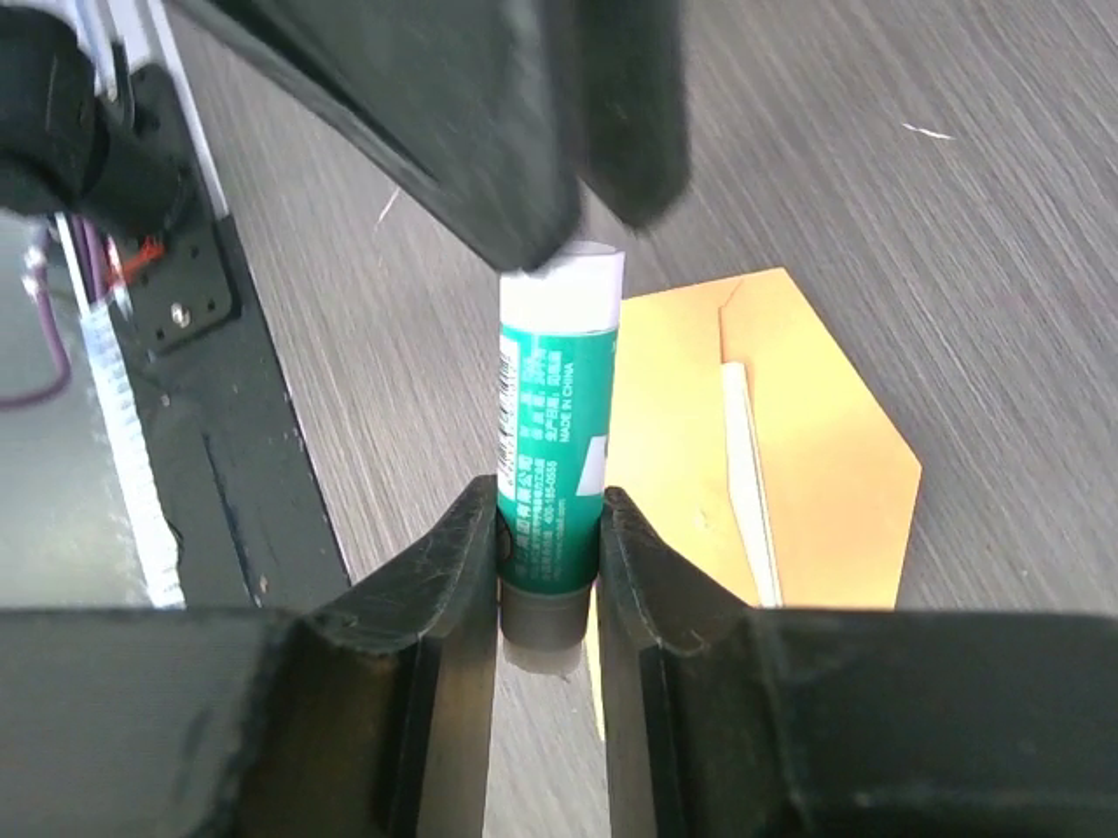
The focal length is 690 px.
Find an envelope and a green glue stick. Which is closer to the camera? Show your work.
Envelope: at (841, 472), depth: about 32.1 cm
Green glue stick: at (561, 309), depth: about 10.4 cm
Comparison: 10.4 < 32.1
Answer: green glue stick
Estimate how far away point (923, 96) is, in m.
0.340
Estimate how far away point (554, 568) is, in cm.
12.3
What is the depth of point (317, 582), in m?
0.385
